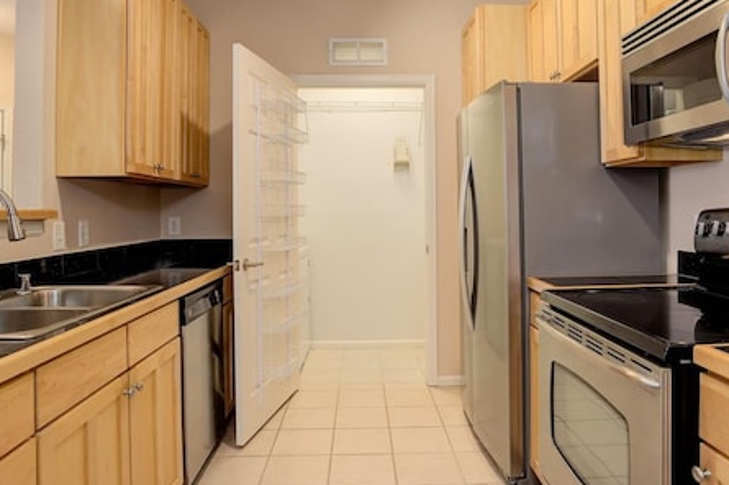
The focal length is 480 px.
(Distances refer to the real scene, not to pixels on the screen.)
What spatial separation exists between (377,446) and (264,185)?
4.84ft

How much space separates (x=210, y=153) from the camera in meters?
3.17

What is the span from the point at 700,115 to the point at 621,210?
2.31 ft

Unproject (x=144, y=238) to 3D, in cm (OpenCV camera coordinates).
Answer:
(-132, -3, 293)

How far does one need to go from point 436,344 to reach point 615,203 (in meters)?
1.64

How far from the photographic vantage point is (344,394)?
3.17 m

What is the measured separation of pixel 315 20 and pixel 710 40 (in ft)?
8.02

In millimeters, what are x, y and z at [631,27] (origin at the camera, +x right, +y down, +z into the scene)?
(967, -780, 1630)

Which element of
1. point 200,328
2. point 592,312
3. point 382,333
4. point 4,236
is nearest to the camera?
point 592,312

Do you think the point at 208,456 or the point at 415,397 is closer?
the point at 208,456

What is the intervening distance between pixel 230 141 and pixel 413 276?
1925 millimetres

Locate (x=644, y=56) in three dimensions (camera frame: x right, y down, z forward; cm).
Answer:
(94, -62, 151)

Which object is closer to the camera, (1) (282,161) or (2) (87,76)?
(2) (87,76)

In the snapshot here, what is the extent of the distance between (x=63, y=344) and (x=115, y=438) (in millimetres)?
445

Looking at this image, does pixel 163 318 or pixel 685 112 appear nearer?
pixel 685 112

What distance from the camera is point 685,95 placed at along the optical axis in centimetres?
138

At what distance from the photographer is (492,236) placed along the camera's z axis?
2.07 metres

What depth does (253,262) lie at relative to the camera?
2503mm

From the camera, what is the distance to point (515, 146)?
188 centimetres

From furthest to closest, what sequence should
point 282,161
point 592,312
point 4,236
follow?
point 282,161, point 4,236, point 592,312

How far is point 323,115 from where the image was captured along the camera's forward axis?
13.4 feet

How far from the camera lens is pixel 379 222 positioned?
13.6ft

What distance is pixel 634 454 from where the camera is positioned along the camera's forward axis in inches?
44.1
